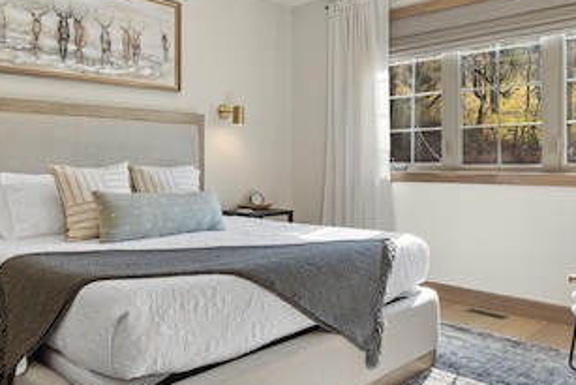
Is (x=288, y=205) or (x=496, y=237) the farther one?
(x=288, y=205)

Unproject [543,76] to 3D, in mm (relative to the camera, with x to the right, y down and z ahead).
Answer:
(1790, -824, 3791)

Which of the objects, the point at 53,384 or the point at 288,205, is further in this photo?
the point at 288,205

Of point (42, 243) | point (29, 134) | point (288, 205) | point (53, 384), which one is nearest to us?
point (53, 384)

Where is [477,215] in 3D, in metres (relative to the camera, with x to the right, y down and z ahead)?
(1.42, 0.17, 4.06)

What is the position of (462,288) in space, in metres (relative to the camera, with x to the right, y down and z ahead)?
(1.34, 0.74, 4.17)

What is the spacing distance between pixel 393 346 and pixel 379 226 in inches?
78.4

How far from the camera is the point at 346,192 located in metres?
4.65

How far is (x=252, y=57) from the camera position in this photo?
4.92 m

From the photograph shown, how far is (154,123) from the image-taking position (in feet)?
13.0

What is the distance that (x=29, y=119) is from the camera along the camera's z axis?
326 cm

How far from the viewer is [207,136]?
178 inches

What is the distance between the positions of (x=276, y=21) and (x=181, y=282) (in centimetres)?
400

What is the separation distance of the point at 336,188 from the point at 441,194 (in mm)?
924

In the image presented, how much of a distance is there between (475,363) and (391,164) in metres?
2.04

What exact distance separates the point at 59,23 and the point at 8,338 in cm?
240

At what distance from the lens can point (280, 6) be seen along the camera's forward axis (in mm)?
5185

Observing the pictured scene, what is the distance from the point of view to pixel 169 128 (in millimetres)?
4076

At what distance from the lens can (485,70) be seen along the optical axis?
4.09 metres

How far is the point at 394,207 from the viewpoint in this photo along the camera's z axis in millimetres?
4472

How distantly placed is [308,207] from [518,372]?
2.63m

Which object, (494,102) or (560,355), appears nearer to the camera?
(560,355)

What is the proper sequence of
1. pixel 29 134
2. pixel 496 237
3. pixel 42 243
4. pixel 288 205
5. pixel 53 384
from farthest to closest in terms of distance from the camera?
pixel 288 205 → pixel 496 237 → pixel 29 134 → pixel 42 243 → pixel 53 384
